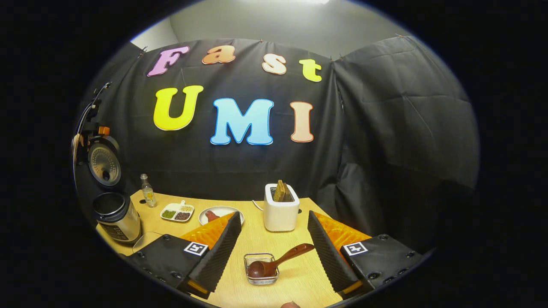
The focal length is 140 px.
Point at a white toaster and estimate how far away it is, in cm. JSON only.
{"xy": [280, 208], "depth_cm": 43.4}
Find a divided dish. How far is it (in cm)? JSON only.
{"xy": [177, 211], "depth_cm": 46.3}
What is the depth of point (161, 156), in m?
0.61
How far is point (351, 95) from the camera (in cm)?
81.8
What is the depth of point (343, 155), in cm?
93.8
